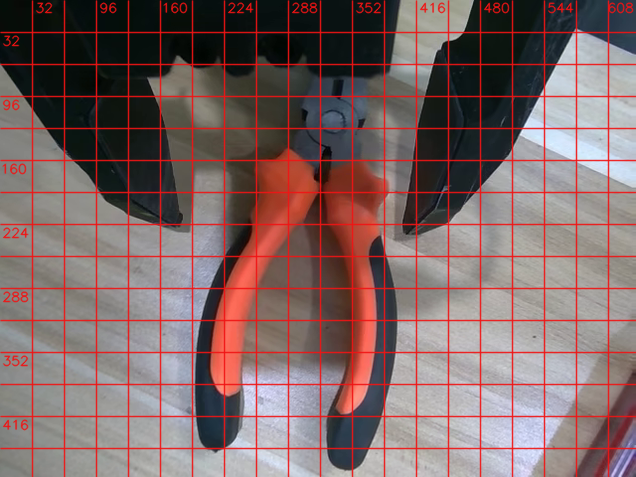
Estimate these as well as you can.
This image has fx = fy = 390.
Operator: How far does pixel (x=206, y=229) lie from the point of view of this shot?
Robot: 5.4 in
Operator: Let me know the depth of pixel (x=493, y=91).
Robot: 3.0 in
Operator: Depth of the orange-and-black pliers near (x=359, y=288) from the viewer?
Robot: 4.5 in
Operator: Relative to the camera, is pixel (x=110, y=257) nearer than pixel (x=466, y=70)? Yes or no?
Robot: No
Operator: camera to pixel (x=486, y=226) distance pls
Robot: 5.6 in
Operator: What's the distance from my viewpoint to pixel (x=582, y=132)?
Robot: 5.9 in
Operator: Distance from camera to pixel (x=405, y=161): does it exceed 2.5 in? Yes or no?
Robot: Yes
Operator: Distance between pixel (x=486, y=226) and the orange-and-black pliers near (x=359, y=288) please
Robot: 2.4 in
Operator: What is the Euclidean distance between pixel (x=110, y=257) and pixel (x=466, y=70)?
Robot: 4.8 in
